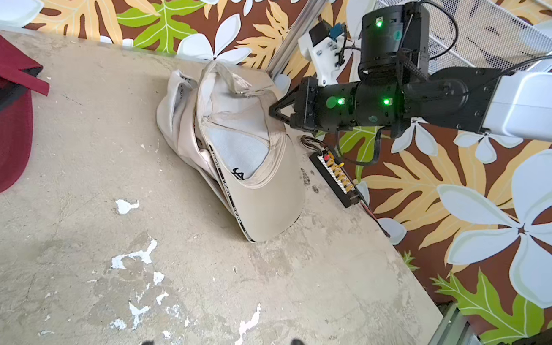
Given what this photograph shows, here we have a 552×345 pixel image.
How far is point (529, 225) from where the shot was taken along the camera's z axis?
0.61 m

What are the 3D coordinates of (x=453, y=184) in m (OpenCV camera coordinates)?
(0.363, 0.029, 0.679)

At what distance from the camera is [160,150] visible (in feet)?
1.41

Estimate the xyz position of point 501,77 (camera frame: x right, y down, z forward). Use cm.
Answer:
(20.9, -8.3, 32.4)

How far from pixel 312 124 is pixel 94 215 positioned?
0.32m

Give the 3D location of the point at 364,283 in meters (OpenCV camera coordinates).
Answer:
(0.155, 0.193, 0.543)

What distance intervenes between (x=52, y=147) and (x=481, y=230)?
2.565 feet

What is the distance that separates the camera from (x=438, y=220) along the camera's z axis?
70.3 centimetres

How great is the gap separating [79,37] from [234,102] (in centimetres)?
32.1

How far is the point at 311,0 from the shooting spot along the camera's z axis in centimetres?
81.8

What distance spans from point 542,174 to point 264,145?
1.620 ft

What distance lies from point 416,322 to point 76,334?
1.882ft

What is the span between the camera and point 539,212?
601 millimetres

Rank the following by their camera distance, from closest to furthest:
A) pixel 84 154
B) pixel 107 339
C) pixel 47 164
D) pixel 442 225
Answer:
pixel 107 339
pixel 47 164
pixel 84 154
pixel 442 225

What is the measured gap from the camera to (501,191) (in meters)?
0.63

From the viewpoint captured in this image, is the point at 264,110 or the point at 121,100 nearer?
the point at 121,100

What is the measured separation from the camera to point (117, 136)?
395 mm

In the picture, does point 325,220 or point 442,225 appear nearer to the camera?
point 325,220

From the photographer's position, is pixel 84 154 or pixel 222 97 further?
pixel 222 97

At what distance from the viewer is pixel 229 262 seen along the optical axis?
15.21 inches

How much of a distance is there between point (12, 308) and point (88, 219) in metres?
0.11

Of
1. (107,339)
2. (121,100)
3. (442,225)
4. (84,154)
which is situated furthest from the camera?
(442,225)

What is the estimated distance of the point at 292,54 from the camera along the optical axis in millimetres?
898
